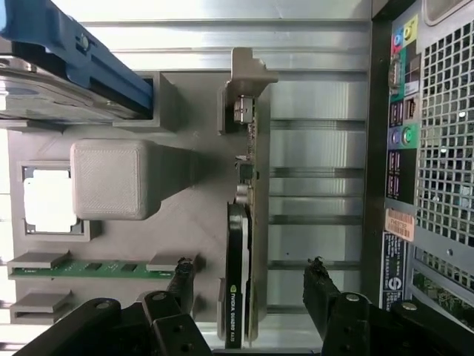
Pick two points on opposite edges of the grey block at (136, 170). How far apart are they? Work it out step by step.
Real span ≈ 2.8 cm
Edges: (136, 139), (136, 219)
Span in the image = 219 - 139 = 80 px
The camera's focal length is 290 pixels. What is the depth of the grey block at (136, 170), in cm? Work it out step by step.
Depth = focal length * real span / span in the image = 290 * 2.8 / 80 = 10.2 cm
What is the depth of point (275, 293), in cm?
25.4
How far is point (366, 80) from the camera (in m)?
0.235
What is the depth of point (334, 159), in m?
0.242
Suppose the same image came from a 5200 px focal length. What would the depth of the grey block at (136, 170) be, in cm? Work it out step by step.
Depth = focal length * real span / span in the image = 5200 * 2.8 / 80 = 182.0 cm
